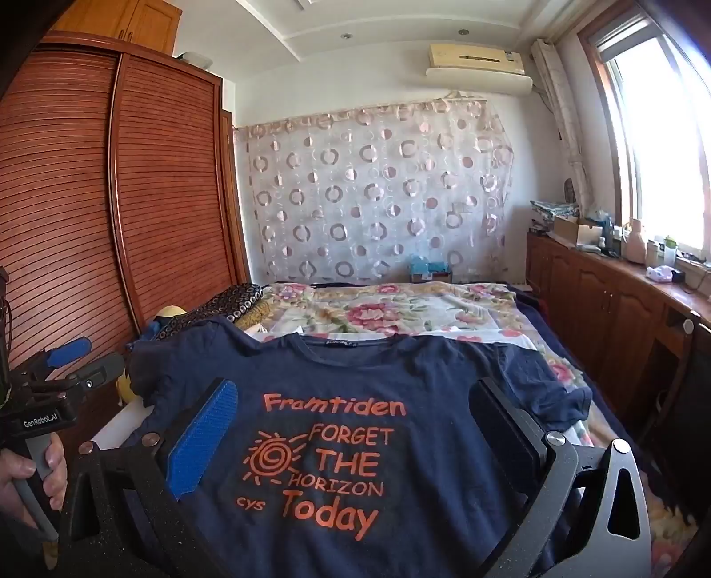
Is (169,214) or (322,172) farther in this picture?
(322,172)

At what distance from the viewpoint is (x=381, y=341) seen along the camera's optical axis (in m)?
0.464

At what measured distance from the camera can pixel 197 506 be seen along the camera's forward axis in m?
0.177

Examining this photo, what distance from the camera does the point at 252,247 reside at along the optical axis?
220.7 cm

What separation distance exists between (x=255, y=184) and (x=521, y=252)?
2201mm

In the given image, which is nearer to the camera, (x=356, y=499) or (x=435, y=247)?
(x=356, y=499)

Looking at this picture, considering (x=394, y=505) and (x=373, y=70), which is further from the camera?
(x=373, y=70)

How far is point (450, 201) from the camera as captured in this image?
182.8cm

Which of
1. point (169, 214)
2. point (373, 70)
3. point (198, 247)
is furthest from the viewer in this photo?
point (373, 70)

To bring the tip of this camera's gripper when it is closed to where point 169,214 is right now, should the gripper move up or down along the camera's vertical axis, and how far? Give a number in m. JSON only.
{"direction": "up", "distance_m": 0.393}

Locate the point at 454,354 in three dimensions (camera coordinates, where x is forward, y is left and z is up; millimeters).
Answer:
(390, -152, -76)

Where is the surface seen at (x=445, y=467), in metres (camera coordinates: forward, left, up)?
(0.211, -0.085, -0.152)

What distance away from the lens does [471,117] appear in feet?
5.084

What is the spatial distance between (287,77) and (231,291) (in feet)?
7.154

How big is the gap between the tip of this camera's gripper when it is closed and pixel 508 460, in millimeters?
79

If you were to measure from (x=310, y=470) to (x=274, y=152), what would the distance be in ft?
7.342

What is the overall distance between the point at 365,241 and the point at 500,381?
183.3 cm

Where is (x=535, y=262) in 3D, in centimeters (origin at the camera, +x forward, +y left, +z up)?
(169.5, -134.5, 29.9)

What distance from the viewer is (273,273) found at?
226.1 cm

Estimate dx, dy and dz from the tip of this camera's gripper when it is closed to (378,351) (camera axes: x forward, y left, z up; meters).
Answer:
(0.303, -0.039, -0.039)

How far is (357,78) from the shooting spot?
5.261 ft

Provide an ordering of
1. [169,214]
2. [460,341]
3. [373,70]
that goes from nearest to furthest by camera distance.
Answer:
1. [460,341]
2. [169,214]
3. [373,70]

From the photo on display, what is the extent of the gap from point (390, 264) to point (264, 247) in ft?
3.438

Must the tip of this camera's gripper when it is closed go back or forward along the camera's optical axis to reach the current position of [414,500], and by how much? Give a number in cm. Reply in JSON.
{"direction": "forward", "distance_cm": 5.5}

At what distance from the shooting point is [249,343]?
1.457ft

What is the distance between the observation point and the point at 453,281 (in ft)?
6.238

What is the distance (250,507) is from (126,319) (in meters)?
0.875
